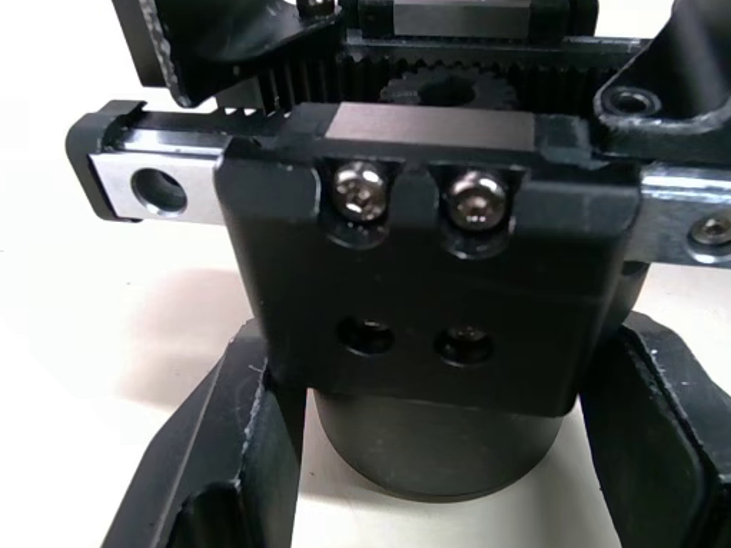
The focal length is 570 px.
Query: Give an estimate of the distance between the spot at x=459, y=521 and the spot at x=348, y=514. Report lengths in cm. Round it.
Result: It comes to 2 cm.
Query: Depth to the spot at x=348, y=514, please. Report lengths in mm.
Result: I'd estimate 94 mm.
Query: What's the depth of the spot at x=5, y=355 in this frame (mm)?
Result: I'd say 121 mm.
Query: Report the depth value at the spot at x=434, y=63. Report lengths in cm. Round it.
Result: 7 cm from the camera.
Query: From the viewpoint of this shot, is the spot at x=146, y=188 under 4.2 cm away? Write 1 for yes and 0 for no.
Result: 0
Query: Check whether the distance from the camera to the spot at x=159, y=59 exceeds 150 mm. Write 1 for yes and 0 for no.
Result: 0
